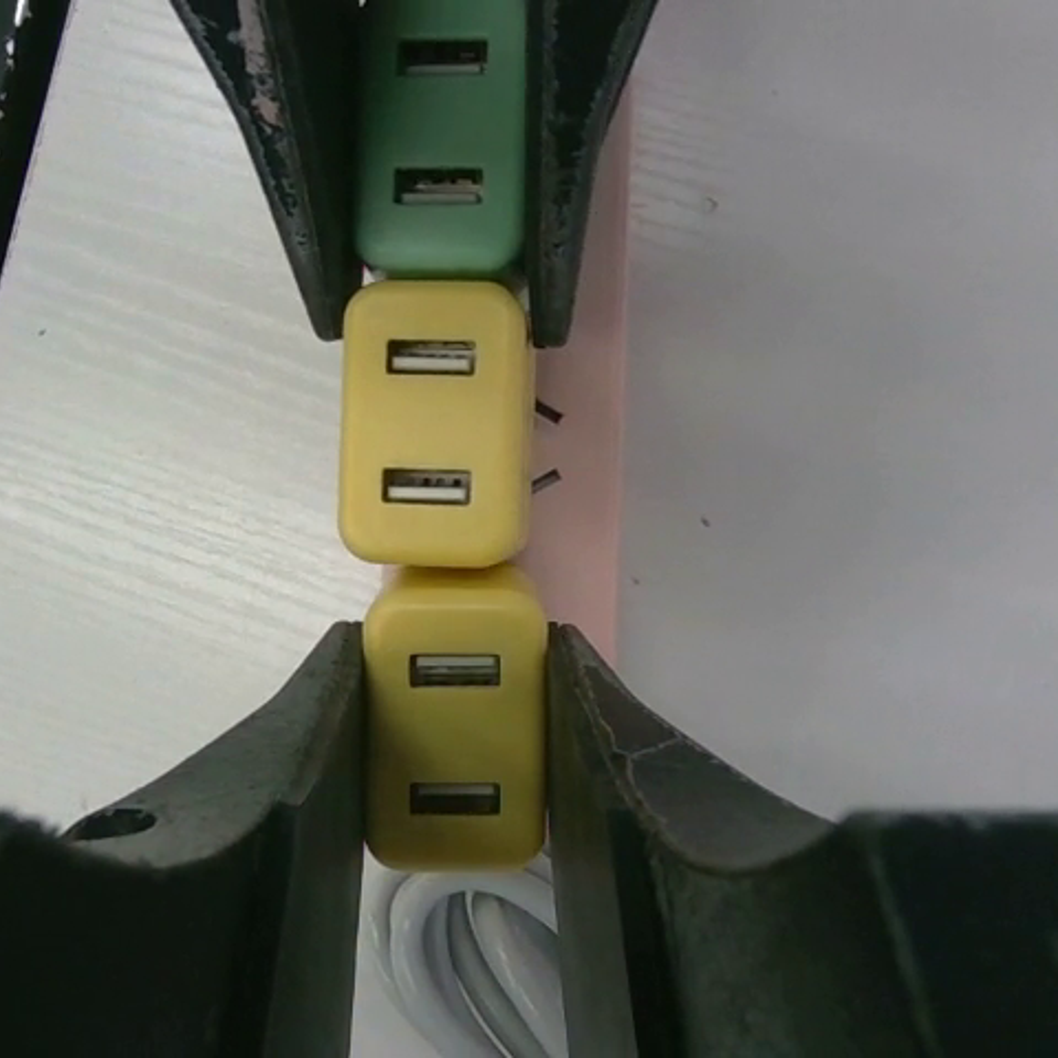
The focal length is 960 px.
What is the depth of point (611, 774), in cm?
8.7
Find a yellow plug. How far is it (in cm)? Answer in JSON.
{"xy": [455, 638], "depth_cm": 13.0}
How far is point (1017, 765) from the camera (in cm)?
21.8
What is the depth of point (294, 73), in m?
0.106
